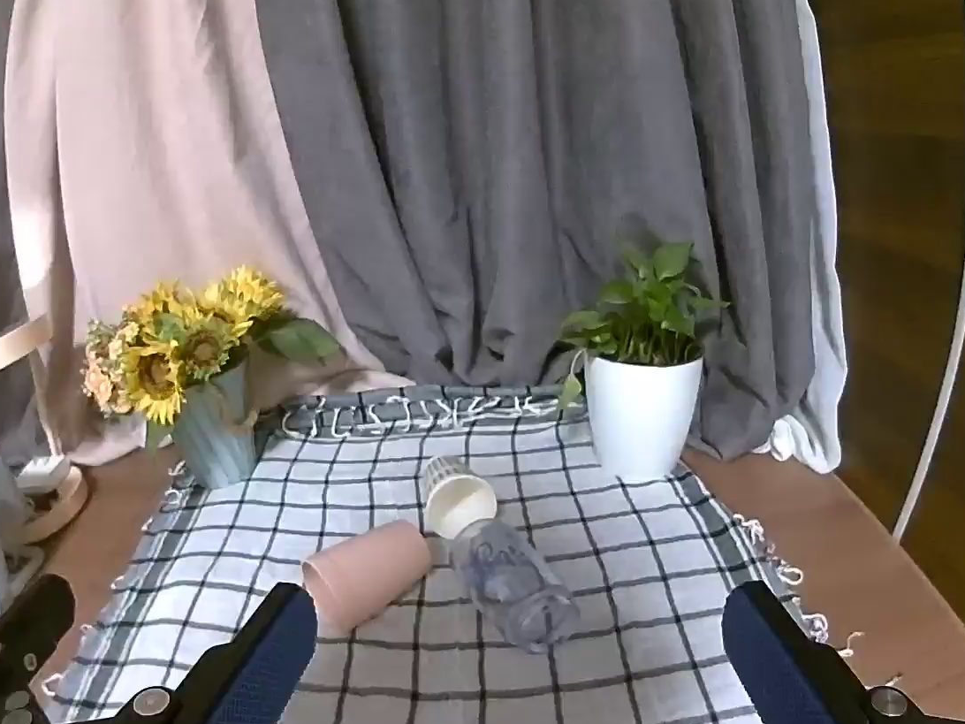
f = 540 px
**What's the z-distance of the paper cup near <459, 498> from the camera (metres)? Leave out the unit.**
0.541

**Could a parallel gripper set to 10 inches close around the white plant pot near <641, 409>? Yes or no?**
Yes.

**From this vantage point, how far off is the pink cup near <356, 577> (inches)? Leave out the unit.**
16.9

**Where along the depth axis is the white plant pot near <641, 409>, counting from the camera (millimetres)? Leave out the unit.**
584

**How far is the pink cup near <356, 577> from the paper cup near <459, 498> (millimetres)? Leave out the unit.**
146

